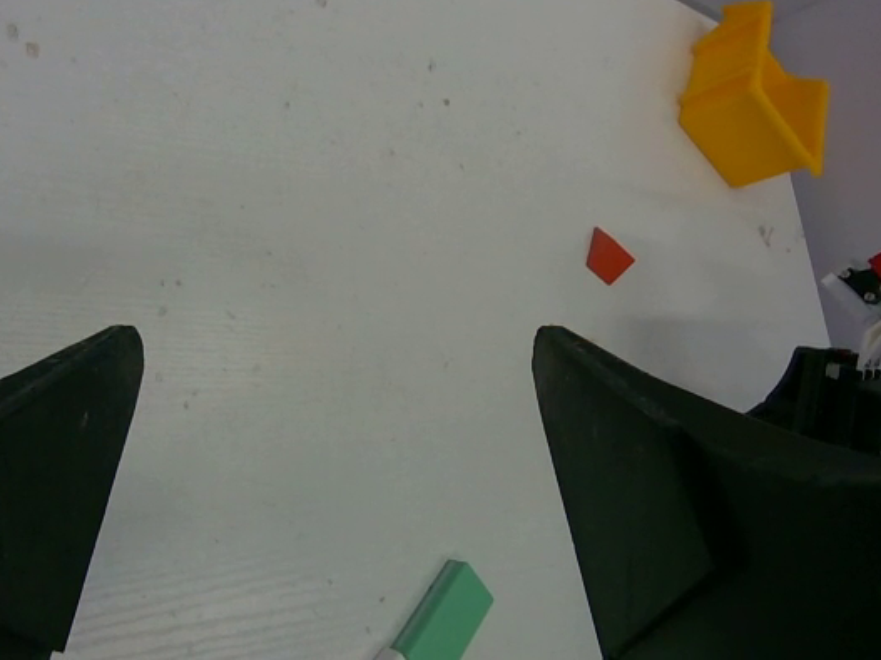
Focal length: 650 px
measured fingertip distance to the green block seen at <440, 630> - 26 centimetres
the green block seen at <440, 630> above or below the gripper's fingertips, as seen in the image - below
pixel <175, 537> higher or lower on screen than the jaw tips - lower
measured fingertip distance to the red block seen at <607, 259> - 41 centimetres
